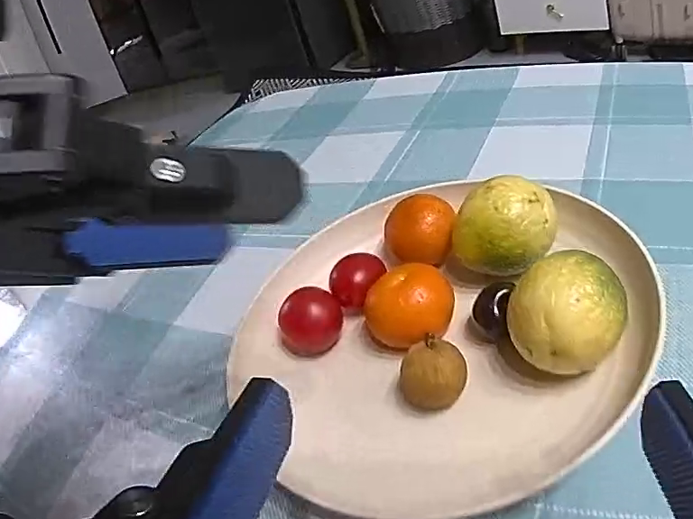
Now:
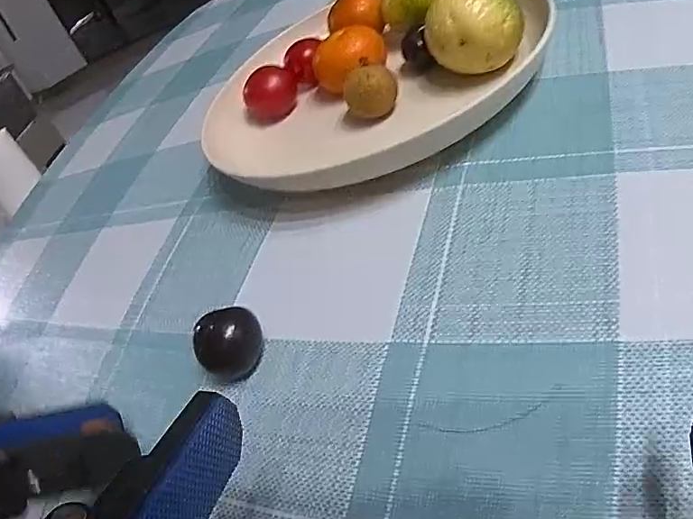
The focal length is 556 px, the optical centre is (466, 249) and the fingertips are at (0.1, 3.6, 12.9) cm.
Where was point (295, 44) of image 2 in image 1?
[345, 259]
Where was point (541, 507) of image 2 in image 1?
out of view
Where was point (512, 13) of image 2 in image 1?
[617, 316]
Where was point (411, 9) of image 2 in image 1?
[491, 254]
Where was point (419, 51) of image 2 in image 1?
[495, 323]
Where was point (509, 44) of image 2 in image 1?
[608, 352]
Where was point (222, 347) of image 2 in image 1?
out of view
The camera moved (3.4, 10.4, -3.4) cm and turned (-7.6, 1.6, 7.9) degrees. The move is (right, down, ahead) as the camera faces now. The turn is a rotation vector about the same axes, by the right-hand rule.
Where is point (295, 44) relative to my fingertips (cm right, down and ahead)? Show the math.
Match in image 1: (345, 259)
Lens distortion: too large to triangulate
Depth by eye: about 31.4 cm
Right of the camera: about -10.5 cm
Down from the camera: about -12.7 cm
From the fingertips = (right, down, depth) - fingertips = (-10.5, -12.7, 31.4) - (0.1, 3.6, 12.9) = (-10.6, -16.3, 18.5) cm
Would the fingertips close on that exact spot? no
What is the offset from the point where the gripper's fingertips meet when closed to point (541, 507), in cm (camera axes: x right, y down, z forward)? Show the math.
Match in image 1: out of view, so can't triangulate
Depth by eye: about 13.8 cm
Right of the camera: about 2.0 cm
Down from the camera: about 7.0 cm
From the fingertips = (right, down, depth) - fingertips = (2.0, 7.0, 13.8) - (0.1, 3.6, 12.9) = (1.9, 3.4, 0.9) cm
Would the fingertips close on that exact spot? no
